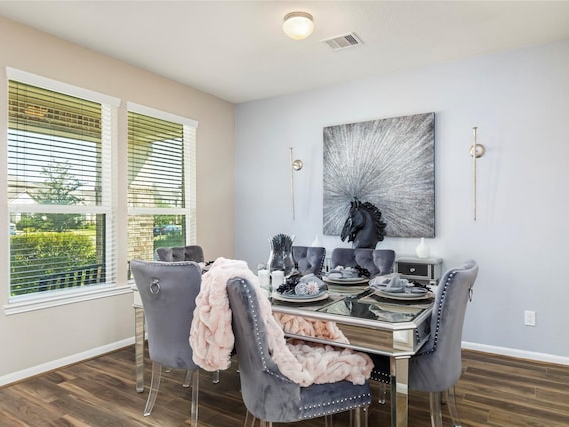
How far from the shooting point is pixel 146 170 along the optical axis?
13.4ft

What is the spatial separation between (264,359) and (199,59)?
300 centimetres

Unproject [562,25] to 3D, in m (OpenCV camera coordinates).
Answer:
(2.15, -1.45, 2.89)

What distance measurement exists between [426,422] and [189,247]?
242cm

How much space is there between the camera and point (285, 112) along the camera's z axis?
467 cm

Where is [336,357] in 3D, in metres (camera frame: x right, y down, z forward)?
(0.24, 0.67, 1.78)

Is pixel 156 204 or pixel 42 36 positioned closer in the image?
pixel 42 36

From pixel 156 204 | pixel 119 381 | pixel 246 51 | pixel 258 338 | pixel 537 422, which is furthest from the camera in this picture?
pixel 156 204

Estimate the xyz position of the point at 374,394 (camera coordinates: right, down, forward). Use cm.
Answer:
(63, 126, 264)

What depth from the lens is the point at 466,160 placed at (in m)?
3.52

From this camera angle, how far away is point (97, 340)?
3.52 meters

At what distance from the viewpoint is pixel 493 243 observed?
341 cm

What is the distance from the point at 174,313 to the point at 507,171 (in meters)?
2.99

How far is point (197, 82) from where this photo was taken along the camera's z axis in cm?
431

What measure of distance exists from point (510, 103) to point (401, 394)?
2853 millimetres

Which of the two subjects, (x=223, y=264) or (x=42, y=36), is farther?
(x=42, y=36)

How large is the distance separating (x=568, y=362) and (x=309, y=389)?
2.67m

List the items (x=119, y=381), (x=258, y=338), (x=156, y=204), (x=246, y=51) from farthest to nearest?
(x=156, y=204), (x=246, y=51), (x=119, y=381), (x=258, y=338)

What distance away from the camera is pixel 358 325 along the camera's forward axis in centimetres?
170

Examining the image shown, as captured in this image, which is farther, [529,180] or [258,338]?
[529,180]

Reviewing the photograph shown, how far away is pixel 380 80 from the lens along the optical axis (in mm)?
3988

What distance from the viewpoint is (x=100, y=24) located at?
9.89 ft

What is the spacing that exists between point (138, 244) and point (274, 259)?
2.07 meters
